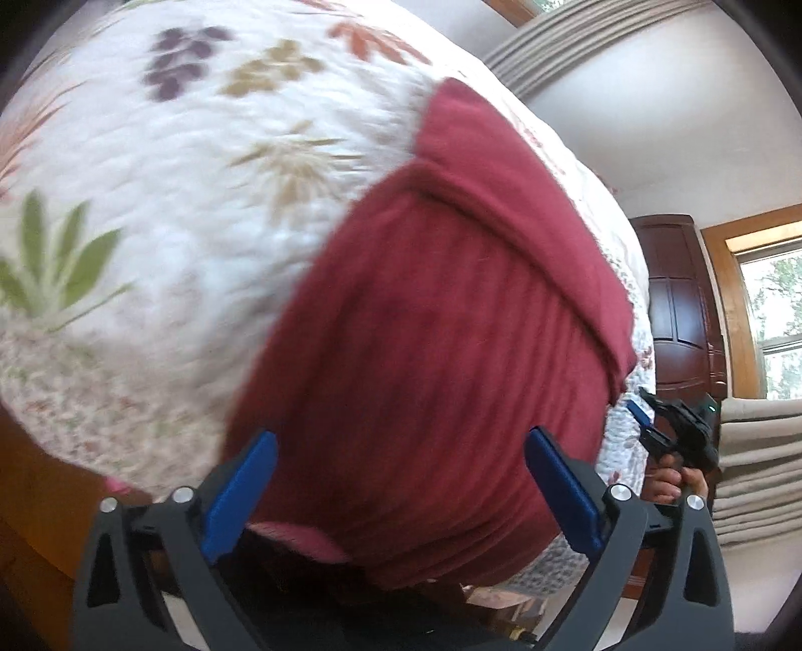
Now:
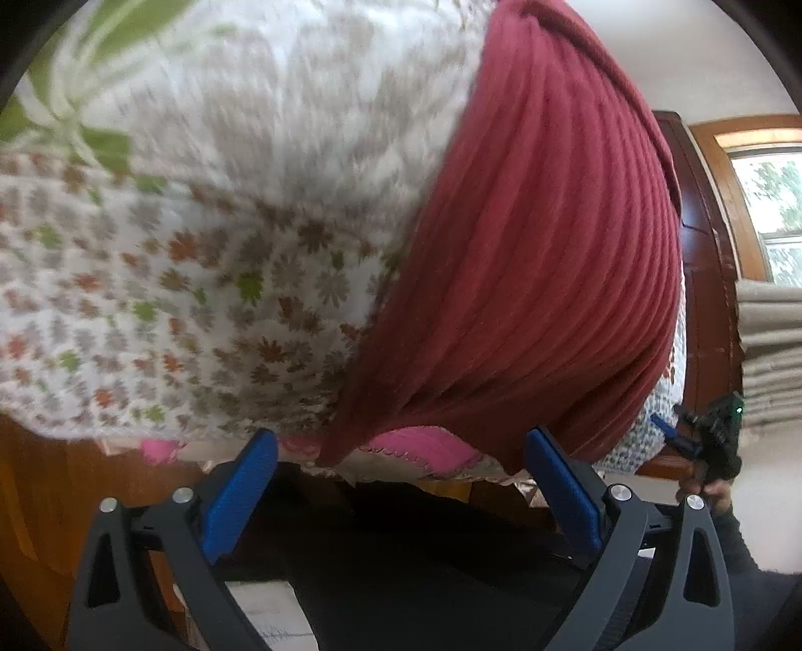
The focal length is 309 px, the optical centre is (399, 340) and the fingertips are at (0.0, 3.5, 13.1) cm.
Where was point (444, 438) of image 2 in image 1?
[319, 539]
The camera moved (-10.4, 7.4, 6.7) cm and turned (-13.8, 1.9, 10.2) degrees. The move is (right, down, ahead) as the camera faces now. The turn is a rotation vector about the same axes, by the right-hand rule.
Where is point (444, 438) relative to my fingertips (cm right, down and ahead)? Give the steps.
Same point in image 1: (319, 539)
Lens distortion: too large to triangulate
Estimated depth ≈ 24.7 cm
Right of the camera ≈ 3.7 cm
Down from the camera ≈ 8.2 cm
From the fingertips = (right, down, depth) − fingertips = (3.7, 8.2, 24.7) − (0.0, 3.5, 13.1) = (3.7, 4.7, 11.6) cm
Between the fingers? no
